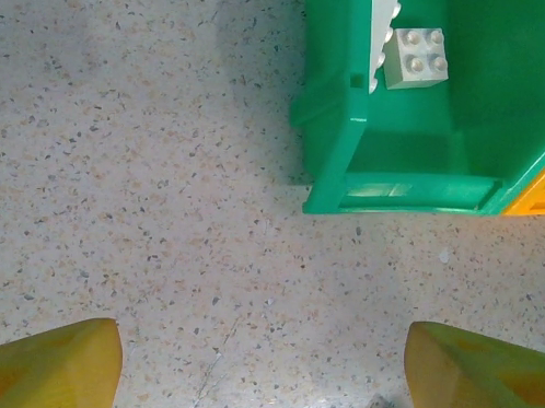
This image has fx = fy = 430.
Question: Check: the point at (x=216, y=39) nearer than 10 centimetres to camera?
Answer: No.

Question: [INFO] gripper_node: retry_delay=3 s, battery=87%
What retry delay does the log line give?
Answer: The log line gives a retry delay of 3 s.

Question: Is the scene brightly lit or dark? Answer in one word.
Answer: Bright

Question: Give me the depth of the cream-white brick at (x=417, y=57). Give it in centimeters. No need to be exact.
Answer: Approx. 25 centimetres.

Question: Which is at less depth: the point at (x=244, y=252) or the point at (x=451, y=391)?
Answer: The point at (x=451, y=391).

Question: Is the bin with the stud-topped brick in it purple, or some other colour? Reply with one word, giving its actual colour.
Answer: Green

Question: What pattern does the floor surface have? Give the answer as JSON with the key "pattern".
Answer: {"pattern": "speckled"}

